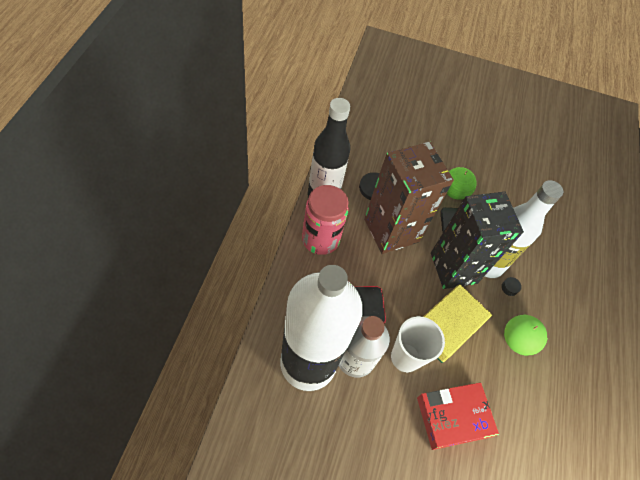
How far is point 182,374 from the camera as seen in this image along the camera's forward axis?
157.6 cm

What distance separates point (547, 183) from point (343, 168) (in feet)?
1.033

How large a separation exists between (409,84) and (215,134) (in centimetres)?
54.9

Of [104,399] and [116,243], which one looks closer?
[116,243]

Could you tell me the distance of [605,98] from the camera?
1161 millimetres

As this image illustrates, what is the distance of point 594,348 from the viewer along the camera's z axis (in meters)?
0.854

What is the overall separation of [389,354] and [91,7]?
2.298m

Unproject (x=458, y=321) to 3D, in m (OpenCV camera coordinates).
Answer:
(0.222, 0.130, 0.812)

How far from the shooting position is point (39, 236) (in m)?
0.745

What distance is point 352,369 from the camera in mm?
758

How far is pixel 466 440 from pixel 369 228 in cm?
38.3

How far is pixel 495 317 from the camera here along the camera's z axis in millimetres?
863

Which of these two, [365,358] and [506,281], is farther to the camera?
[506,281]

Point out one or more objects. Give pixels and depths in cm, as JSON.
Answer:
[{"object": "cap", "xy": [511, 286], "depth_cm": 87.9}, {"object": "box", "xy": [406, 196], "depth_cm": 74.5}]

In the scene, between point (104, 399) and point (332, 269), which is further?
point (104, 399)

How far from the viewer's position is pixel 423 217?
830 millimetres

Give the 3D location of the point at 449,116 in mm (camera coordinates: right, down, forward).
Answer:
(276, -264, 1084)

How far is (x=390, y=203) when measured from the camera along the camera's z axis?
2.640 feet
